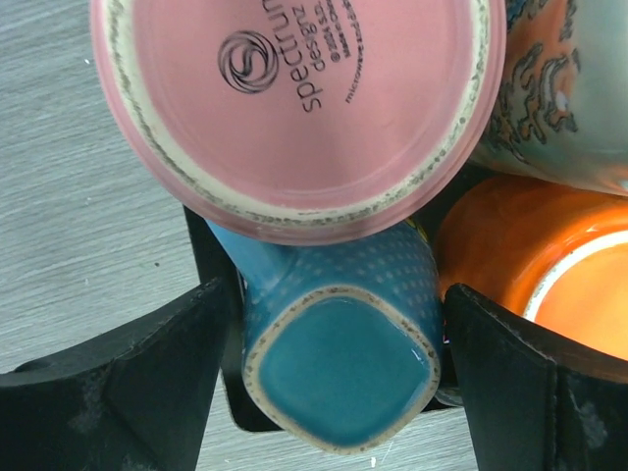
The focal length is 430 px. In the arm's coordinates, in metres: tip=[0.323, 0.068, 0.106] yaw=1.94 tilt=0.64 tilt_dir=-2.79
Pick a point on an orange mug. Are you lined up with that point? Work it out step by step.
Orange mug: pixel (593, 262)
Going straight down, the gripper lands at: (335, 292)
Error right in the picture ≈ 0.080 m
Error up in the picture ≈ 0.016 m
Picture right, in the arm's axes = (cos(yaw), sin(yaw)) = (cos(1.94), sin(1.94)) = (-0.361, 0.933)
Picture up, in the arm's axes = (-sin(yaw), cos(yaw)) = (-0.933, -0.361)
Move = error right * picture right + error up * picture up = 0.080 * (-0.361, 0.933) + 0.016 * (-0.933, -0.361) = (-0.044, 0.069) m
Target = tip + move = (0.323, 0.068) + (-0.044, 0.069) = (0.279, 0.137) m
Distance to move = sqrt((-0.044)^2 + 0.069^2) = 0.082 m
Lined up (within 0.02 m)? 0.082 >= 0.02, so no
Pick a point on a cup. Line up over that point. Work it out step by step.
Cup: pixel (341, 352)
Going straight down, the gripper lands at: (335, 292)
Error right in the picture ≈ 0.001 m
Error up in the picture ≈ -0.005 m
Picture right, in the arm's axes = (cos(yaw), sin(yaw)) = (cos(1.94), sin(1.94)) = (-0.361, 0.933)
Picture up, in the arm's axes = (-sin(yaw), cos(yaw)) = (-0.933, -0.361)
Move = error right * picture right + error up * picture up = 0.001 * (-0.361, 0.933) + (-0.005) * (-0.933, -0.361) = (0.004, 0.003) m
Target = tip + move = (0.323, 0.068) + (0.004, 0.003) = (0.327, 0.071) m
Distance to move = sqrt(0.004^2 + 0.003^2) = 0.005 m
Lined up before moving (within 0.02 m)? 0.005 < 0.02, so yes
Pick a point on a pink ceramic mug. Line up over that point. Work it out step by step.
Pink ceramic mug: pixel (301, 108)
Going straight down, the gripper lands at: (335, 292)
Error right in the picture ≈ -0.007 m
Error up in the picture ≈ 0.059 m
Picture right, in the arm's axes = (cos(yaw), sin(yaw)) = (cos(1.94), sin(1.94)) = (-0.361, 0.933)
Picture up, in the arm's axes = (-sin(yaw), cos(yaw)) = (-0.933, -0.361)
Move = error right * picture right + error up * picture up = -0.007 * (-0.361, 0.933) + 0.059 * (-0.933, -0.361) = (-0.053, -0.028) m
Target = tip + move = (0.323, 0.068) + (-0.053, -0.028) = (0.270, 0.040) m
Distance to move = sqrt((-0.053)^2 + (-0.028)^2) = 0.060 m
Lined up before moving (within 0.02 m)? 0.060 >= 0.02, so no
